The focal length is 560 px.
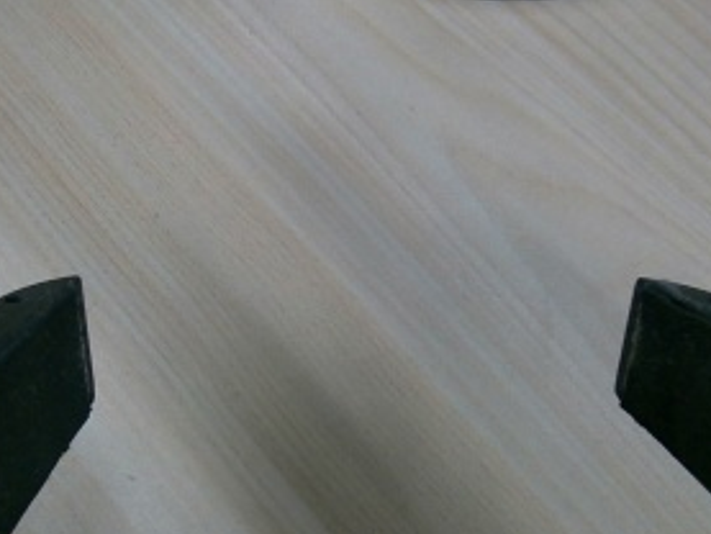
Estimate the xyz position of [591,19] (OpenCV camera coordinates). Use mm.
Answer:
(75, -79, 184)

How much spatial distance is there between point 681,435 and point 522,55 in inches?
4.99

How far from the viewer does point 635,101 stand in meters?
0.18

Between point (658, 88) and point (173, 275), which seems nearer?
point (173, 275)

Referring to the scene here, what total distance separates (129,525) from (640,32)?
0.21 m

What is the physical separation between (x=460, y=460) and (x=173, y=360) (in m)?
0.08

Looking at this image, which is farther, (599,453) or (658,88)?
(658,88)

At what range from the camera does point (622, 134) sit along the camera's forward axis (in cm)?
17.5

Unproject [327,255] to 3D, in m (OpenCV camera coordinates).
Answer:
(-0.008, -0.003, 0.156)

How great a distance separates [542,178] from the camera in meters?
0.17

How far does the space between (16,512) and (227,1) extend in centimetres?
15.4

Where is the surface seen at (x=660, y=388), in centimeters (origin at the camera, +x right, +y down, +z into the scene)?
(4.8, 1.9, 9.4)

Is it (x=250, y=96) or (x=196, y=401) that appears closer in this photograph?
(x=196, y=401)

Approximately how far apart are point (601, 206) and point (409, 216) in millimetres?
57

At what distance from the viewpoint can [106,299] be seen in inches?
5.74

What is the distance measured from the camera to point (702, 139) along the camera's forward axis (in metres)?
0.18

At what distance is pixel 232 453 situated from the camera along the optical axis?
0.14 metres

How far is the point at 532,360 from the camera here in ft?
0.51

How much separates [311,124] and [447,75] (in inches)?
1.77

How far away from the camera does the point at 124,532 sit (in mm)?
134

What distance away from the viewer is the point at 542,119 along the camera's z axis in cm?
17.3
